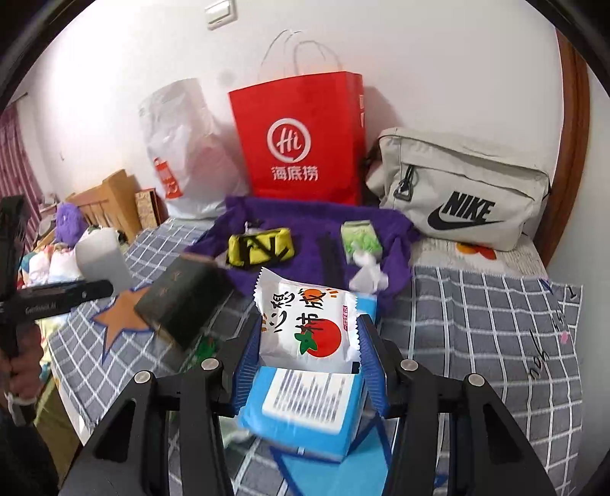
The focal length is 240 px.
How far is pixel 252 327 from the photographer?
0.331 ft

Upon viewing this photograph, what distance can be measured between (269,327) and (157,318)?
7.86 inches

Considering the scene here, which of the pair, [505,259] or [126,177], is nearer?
[505,259]

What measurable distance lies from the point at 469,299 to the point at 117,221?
1.395 metres

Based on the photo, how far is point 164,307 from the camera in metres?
0.240

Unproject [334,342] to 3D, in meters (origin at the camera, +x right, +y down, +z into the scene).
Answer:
(0.012, 0.040, 0.109)

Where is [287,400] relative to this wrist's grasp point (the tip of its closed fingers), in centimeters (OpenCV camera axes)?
(-1.9, 7.4, 3.1)

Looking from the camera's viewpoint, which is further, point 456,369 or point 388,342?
point 456,369

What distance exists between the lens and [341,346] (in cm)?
10.8

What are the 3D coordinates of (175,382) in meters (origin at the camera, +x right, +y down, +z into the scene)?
(-0.050, 0.046, 0.068)

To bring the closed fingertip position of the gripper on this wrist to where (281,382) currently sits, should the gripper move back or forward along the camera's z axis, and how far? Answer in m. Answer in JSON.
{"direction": "forward", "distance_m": 0.043}

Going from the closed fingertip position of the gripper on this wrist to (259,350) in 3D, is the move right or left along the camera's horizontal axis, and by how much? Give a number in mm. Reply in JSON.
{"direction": "left", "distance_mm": 25}

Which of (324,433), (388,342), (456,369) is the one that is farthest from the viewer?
(456,369)

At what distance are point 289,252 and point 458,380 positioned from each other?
1.033 ft

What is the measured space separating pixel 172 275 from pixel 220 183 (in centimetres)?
25.4

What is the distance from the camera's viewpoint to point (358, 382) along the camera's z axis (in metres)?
0.167

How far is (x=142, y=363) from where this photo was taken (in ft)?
0.794

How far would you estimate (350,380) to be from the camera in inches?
6.60

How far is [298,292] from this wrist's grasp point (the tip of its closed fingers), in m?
0.020

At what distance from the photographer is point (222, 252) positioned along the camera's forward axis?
15.66 inches

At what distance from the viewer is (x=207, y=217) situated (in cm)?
51.1

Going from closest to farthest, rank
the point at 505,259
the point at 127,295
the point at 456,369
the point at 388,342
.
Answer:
1. the point at 388,342
2. the point at 456,369
3. the point at 505,259
4. the point at 127,295

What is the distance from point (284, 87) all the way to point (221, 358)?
1.313 ft

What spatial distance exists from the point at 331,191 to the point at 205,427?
414mm

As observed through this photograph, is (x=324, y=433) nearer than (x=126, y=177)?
Yes

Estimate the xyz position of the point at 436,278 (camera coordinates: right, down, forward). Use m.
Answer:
(0.181, 0.027, 0.301)

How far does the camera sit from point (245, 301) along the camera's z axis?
0.316 meters
